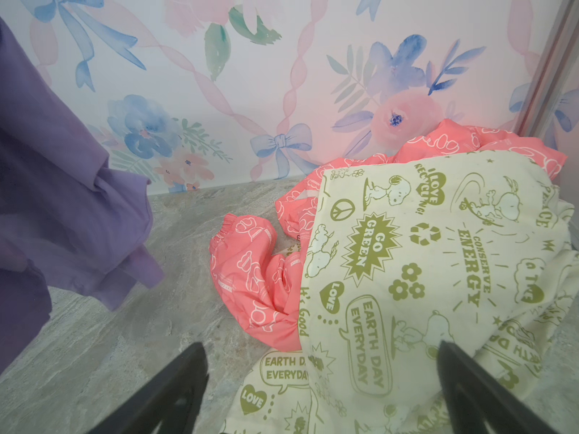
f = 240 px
Determine the left-right offset of the cloth seen at column 441, row 256 from the fingertips. Report lengths in m. Tell me briefly.

From here, 0.111 m to the right.

Tell me the along-axis distance from the gripper's tips to the cloth seen at column 441, row 256. Report lengths in m. Tell me briefly.

That'd be 0.122 m.

